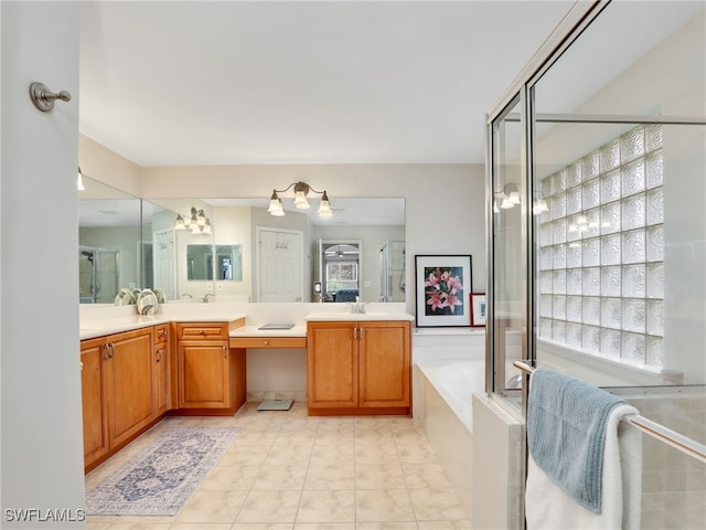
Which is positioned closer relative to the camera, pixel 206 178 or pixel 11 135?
pixel 11 135

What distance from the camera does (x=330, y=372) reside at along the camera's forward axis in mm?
3164

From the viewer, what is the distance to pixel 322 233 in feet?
12.2

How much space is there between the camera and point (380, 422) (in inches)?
121

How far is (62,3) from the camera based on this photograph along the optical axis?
95 centimetres

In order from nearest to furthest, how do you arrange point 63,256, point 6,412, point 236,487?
point 6,412 → point 63,256 → point 236,487

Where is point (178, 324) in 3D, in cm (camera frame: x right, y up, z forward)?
(-153, -52, 316)

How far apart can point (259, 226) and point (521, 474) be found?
10.1 ft

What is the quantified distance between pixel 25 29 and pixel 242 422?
2.95 m

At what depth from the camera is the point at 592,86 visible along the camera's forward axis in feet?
5.84

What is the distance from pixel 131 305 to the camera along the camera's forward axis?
334 cm

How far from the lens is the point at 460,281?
11.8 feet

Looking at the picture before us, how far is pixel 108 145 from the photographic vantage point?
3008 millimetres

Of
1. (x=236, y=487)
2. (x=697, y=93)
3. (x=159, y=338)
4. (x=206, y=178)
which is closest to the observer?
(x=697, y=93)

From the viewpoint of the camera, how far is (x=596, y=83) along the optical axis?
1799 mm

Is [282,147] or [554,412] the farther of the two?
[282,147]

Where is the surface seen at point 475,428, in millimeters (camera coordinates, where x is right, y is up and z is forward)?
(527, -702, 1548)

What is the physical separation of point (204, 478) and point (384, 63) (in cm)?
264

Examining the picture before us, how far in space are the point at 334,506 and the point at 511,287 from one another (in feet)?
4.95

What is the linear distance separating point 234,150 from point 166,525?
269 cm

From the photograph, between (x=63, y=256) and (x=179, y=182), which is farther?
(x=179, y=182)

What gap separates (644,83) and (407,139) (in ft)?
5.21

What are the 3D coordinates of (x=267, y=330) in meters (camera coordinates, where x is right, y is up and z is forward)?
(-0.78, -0.60, 3.30)
